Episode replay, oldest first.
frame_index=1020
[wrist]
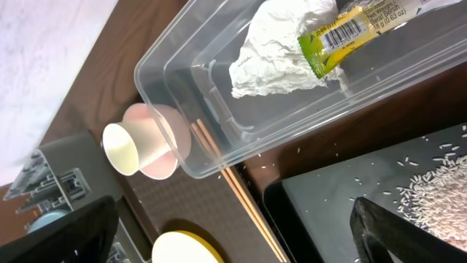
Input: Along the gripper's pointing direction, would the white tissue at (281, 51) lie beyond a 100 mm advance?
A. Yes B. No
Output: A.
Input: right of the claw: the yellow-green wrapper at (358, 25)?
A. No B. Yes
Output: B.
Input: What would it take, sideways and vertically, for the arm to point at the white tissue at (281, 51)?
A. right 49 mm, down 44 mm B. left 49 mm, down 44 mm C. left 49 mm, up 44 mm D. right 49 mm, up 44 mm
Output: D.
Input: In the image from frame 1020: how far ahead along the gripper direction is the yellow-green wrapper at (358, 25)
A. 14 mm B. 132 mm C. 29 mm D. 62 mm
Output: B.
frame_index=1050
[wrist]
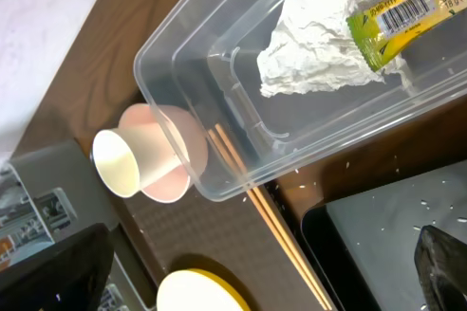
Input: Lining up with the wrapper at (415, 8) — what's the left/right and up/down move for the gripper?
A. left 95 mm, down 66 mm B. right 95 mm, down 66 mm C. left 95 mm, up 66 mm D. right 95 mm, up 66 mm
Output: D.
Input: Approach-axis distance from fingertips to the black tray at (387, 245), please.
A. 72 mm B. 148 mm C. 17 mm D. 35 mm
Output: B.
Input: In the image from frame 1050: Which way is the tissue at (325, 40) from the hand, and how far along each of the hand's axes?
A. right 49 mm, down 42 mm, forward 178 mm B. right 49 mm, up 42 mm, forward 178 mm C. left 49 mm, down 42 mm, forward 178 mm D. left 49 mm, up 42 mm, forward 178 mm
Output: B.
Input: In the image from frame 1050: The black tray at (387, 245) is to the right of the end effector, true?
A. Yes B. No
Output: A.
